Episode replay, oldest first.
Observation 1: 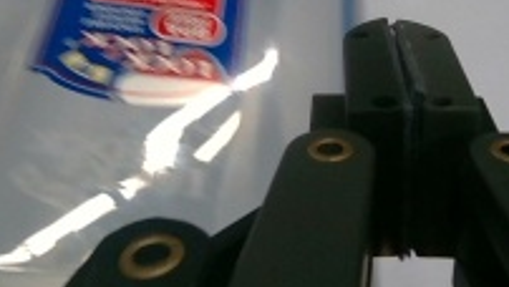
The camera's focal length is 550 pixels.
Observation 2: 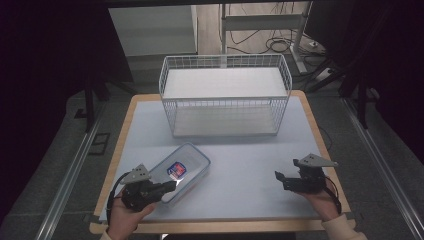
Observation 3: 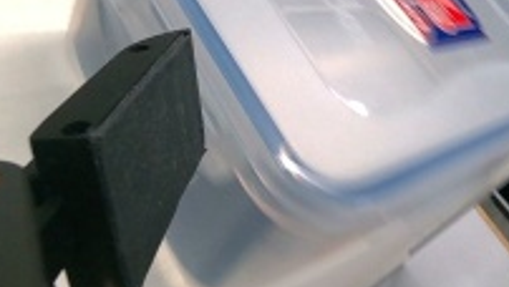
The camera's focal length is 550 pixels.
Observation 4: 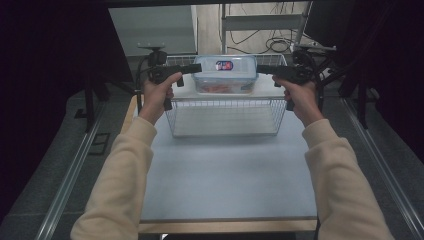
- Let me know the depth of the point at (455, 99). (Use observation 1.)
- 8.2 cm
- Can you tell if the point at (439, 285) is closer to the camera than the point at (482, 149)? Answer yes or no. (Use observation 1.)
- no
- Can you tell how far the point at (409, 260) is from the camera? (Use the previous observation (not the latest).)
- 47.8 cm
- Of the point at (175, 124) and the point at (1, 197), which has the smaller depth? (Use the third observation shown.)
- the point at (1, 197)
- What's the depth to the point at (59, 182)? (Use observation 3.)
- 8.1 cm
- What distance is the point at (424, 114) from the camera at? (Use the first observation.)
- 8.0 cm
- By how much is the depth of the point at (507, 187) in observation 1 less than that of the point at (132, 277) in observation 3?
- 2.1 cm
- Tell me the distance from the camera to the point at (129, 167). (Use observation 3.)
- 8.7 cm
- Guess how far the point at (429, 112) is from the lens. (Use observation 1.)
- 8.0 cm
